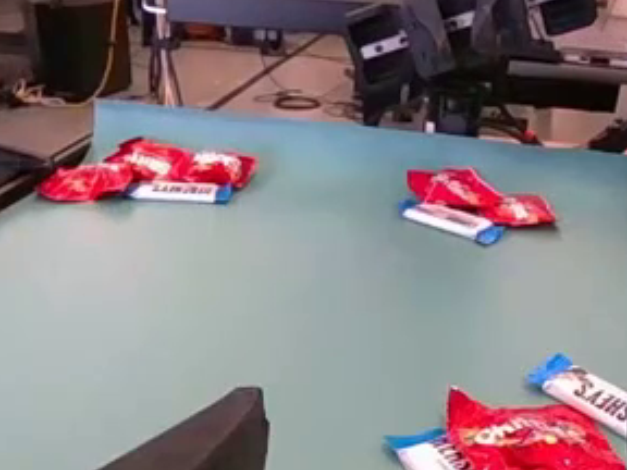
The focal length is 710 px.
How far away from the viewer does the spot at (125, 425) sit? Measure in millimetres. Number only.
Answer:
342
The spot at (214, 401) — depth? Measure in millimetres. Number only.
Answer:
361
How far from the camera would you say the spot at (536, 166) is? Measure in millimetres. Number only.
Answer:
735
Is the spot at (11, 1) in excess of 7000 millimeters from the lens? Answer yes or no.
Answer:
No
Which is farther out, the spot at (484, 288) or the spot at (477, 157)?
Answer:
spot at (477, 157)
